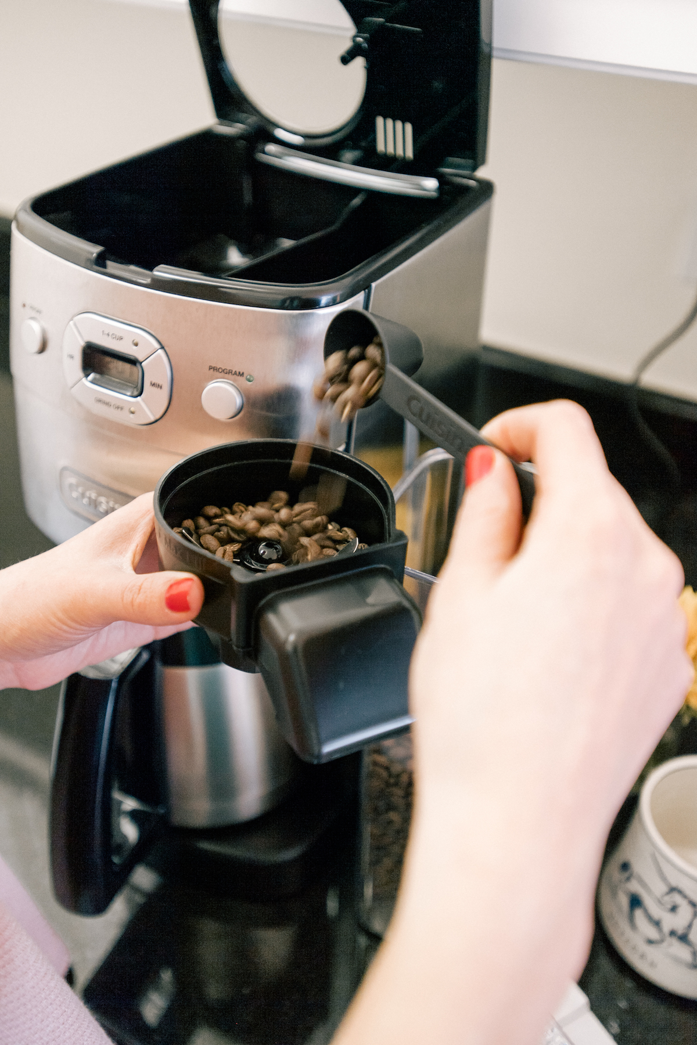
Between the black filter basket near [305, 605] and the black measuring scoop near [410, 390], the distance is 10 cm.
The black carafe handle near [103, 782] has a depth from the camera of 63 cm.
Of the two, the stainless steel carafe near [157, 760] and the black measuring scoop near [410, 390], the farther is the stainless steel carafe.
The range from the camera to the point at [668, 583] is 43 cm.
